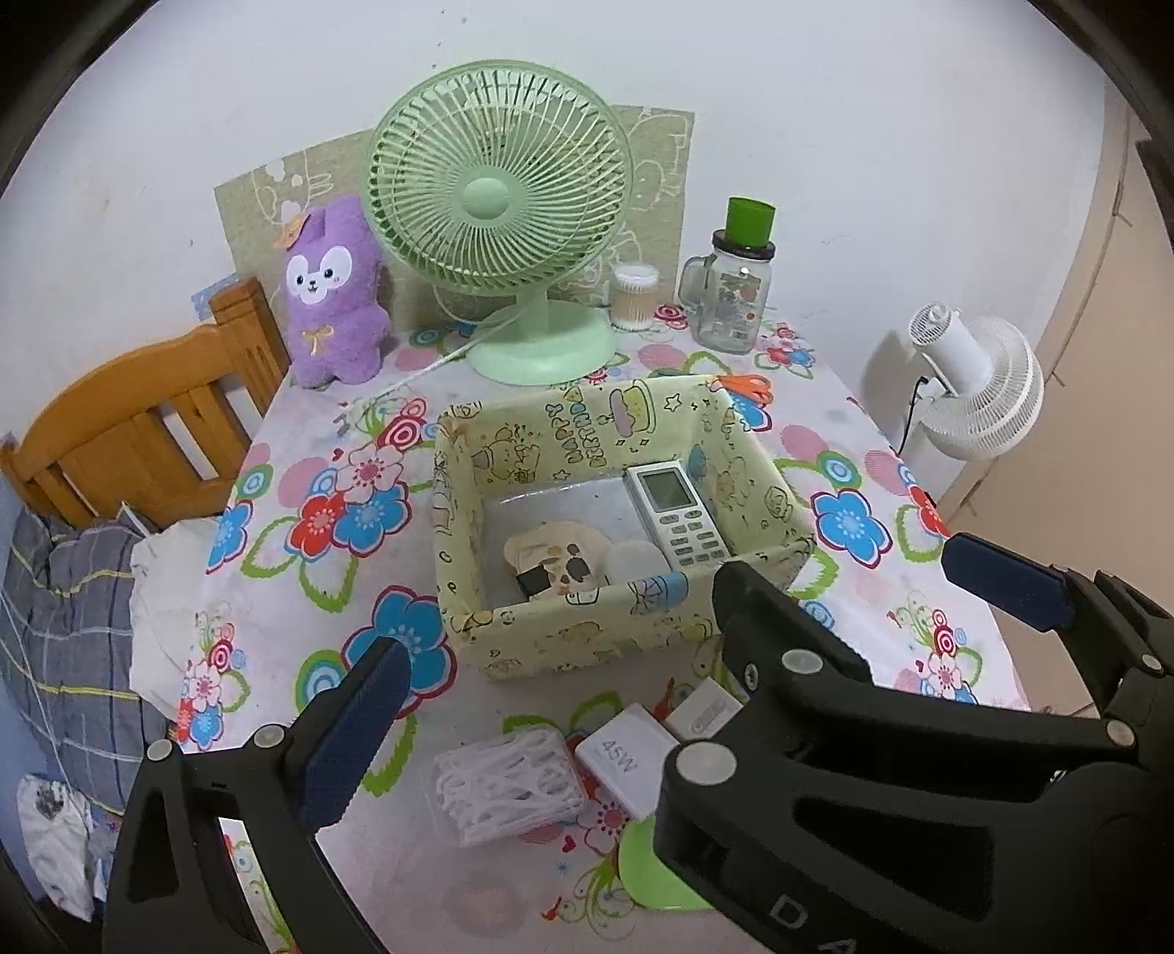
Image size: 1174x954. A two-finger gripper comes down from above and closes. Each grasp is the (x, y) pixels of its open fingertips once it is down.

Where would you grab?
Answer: [[437, 802], [582, 765]]

